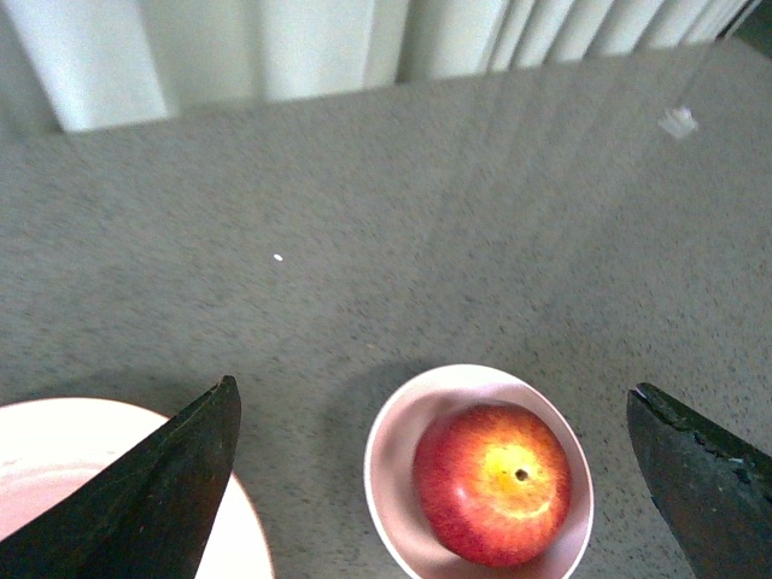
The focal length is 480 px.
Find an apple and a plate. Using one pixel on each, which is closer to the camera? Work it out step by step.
Apple: at (491, 471), depth ≈ 22.3 cm
Plate: at (57, 440), depth ≈ 24.6 cm
Comparison: 22.3 < 24.6
Answer: apple
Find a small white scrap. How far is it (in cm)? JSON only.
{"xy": [679, 123], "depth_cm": 54.9}
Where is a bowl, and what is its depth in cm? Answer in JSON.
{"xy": [440, 391], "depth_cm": 28.7}
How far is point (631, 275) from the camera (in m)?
0.402
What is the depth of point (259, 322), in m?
0.324
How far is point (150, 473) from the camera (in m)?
0.071
